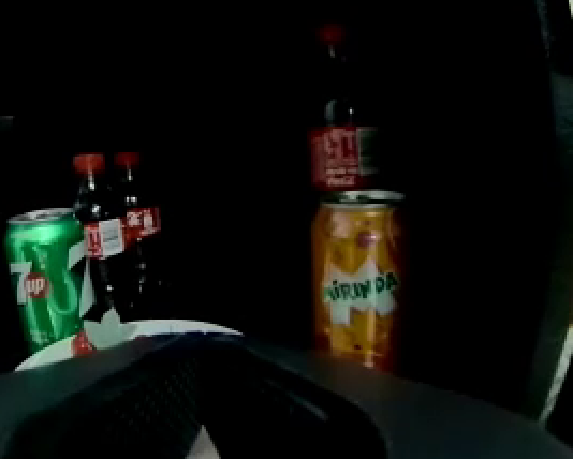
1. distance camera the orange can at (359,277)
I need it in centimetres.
18.2 cm
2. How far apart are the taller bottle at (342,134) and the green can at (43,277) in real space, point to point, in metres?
0.235 m
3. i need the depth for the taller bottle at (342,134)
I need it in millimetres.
225 mm
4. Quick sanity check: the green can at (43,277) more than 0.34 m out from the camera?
no
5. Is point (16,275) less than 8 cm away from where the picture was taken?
no
